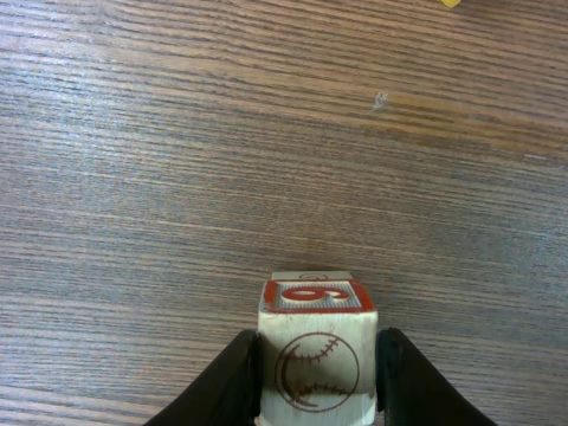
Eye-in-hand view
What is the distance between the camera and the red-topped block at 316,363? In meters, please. 0.092 m from the camera.
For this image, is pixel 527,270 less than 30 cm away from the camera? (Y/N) Y
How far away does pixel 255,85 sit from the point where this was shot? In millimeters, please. Approximately 144 mm.
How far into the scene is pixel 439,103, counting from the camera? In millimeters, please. I'd say 143 mm.
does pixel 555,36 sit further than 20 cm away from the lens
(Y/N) N
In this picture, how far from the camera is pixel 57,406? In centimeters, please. Close to 15.9 cm.
